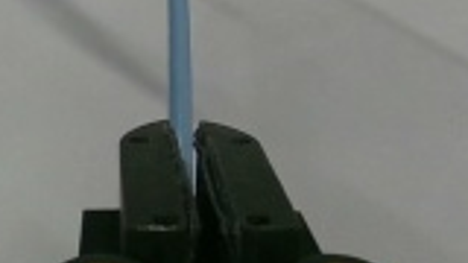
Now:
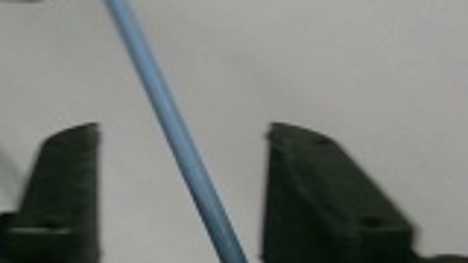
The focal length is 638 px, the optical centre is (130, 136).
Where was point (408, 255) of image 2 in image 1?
on the gripper
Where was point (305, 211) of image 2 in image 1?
on the gripper
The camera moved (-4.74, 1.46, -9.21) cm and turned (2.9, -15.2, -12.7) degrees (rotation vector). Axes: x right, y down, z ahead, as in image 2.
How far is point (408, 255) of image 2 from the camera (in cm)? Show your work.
In image 1: it moves with the camera, so can't triangulate
Estimated depth ≈ 7.4 cm
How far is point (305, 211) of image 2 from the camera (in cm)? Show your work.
In image 1: it moves with the camera, so can't triangulate
Estimated depth ≈ 8.5 cm
